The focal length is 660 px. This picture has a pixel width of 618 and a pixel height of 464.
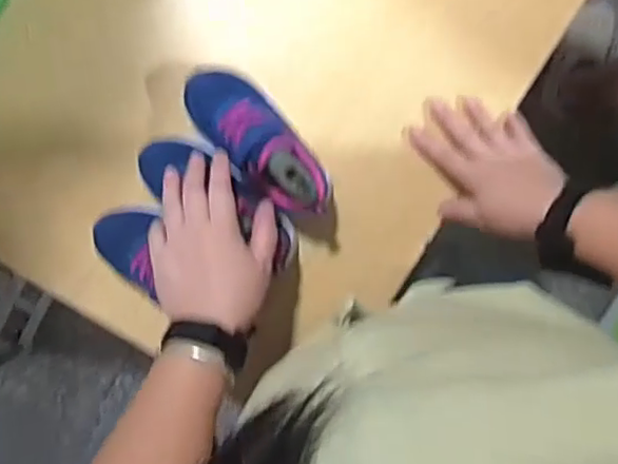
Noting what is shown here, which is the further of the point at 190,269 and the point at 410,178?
the point at 410,178

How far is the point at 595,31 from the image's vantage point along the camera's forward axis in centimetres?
140.8

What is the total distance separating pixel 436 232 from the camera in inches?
26.18

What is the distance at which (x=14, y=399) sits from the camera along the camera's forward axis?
1.395 m

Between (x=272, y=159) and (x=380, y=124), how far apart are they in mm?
142

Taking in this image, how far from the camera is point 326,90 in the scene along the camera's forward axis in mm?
658

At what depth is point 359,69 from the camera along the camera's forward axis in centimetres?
65.8

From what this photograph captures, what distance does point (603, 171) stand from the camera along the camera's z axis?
4.222 feet

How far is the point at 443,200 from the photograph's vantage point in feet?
2.183

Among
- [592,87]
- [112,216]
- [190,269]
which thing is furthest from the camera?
[592,87]

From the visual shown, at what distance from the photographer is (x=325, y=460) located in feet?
0.992

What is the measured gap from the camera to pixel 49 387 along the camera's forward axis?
1.413 metres

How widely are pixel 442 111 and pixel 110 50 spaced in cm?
33.2

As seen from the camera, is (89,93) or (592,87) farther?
(592,87)

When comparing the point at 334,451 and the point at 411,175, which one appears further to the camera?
the point at 411,175

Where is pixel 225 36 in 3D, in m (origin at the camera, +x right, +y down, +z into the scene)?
(-0.083, -0.193, 0.647)

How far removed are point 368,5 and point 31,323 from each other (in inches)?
38.35

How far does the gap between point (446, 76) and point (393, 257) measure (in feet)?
0.630

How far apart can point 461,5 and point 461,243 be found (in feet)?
0.794

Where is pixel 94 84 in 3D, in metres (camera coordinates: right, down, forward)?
(-0.210, -0.144, 0.642)

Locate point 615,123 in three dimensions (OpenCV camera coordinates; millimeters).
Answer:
(587, -207, 1258)

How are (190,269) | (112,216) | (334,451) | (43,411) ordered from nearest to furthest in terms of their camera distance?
(334,451) → (190,269) → (112,216) → (43,411)
